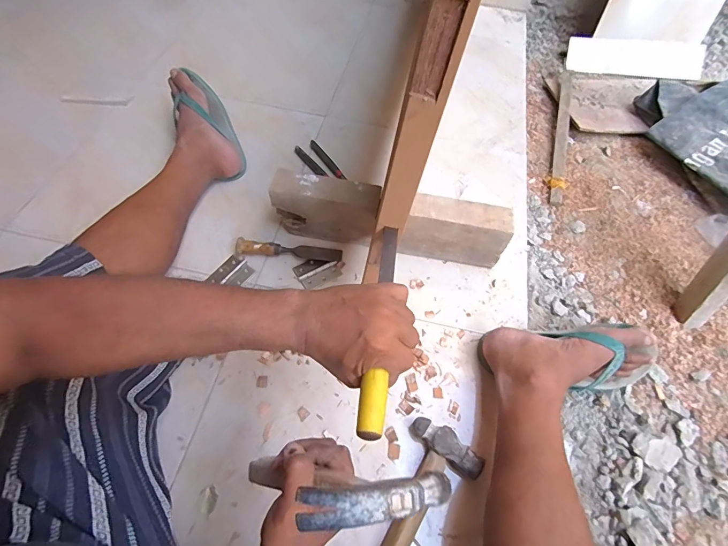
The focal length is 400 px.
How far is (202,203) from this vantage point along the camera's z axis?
2.688 ft

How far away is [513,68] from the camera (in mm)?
1147

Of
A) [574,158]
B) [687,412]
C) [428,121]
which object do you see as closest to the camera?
[428,121]

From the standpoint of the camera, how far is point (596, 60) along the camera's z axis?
118.6 cm

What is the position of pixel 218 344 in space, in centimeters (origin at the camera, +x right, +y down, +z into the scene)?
(-13.0, 6.4, 35.6)

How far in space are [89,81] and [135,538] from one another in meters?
1.077

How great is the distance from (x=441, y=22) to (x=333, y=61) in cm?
90.7

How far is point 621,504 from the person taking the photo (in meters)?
0.554

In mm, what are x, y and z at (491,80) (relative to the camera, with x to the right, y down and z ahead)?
(351, -529, 1094)

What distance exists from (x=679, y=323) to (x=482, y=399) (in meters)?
0.425

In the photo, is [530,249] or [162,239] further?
[530,249]

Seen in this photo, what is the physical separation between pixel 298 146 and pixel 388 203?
1.741 ft

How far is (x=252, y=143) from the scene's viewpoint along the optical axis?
0.898m

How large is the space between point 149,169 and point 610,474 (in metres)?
1.033

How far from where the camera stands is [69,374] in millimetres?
324

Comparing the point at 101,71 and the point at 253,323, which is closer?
the point at 253,323

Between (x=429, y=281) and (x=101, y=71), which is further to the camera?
(x=101, y=71)

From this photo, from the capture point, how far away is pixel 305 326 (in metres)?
0.371

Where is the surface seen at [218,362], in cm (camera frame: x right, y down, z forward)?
(-23.8, 14.6, 64.8)

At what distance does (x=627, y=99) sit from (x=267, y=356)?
3.810ft

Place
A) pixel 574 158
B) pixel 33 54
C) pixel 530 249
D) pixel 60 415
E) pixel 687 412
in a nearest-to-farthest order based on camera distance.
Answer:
pixel 60 415
pixel 687 412
pixel 530 249
pixel 574 158
pixel 33 54

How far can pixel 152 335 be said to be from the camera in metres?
0.335

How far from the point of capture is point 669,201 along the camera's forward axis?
91.8 centimetres
